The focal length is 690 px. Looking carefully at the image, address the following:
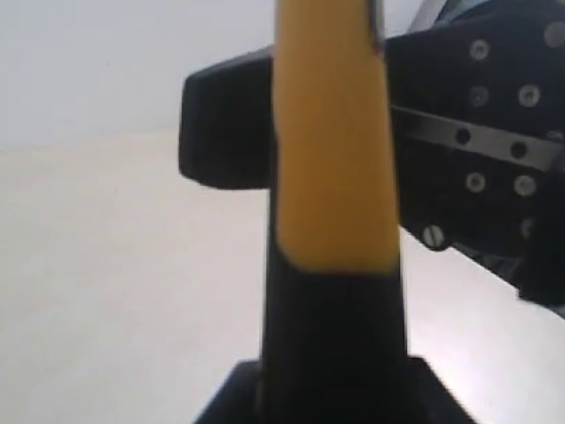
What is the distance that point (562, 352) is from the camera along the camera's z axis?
2.407 ft

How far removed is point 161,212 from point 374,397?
567mm

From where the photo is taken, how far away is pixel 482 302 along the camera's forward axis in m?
0.76

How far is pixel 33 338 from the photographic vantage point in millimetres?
426

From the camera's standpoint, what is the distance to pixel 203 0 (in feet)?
2.29

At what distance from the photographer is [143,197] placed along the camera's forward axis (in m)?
0.64

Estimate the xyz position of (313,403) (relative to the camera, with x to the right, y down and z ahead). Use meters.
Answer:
(0.004, 0.022, 0.080)

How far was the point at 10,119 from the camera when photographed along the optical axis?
58.3 centimetres

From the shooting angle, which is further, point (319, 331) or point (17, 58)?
point (17, 58)

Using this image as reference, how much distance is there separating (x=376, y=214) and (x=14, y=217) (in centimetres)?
49.0

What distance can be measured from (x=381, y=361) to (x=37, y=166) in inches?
22.58

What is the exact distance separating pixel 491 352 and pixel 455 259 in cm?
19.2

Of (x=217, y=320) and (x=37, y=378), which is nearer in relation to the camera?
(x=37, y=378)

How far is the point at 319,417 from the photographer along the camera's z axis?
0.08 metres

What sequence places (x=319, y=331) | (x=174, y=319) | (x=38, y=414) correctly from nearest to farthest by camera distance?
(x=319, y=331), (x=38, y=414), (x=174, y=319)

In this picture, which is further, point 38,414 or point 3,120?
point 3,120

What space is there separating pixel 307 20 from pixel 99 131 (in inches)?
24.37

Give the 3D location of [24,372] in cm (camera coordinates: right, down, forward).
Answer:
(-14.4, 9.0, 39.9)

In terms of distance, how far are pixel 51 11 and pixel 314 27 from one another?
510mm

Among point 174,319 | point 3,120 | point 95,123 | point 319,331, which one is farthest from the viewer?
point 95,123

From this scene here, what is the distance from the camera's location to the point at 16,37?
21.19 inches

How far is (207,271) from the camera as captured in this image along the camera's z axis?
57.9 centimetres

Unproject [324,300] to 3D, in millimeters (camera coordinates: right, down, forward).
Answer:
(5, 11, 83)
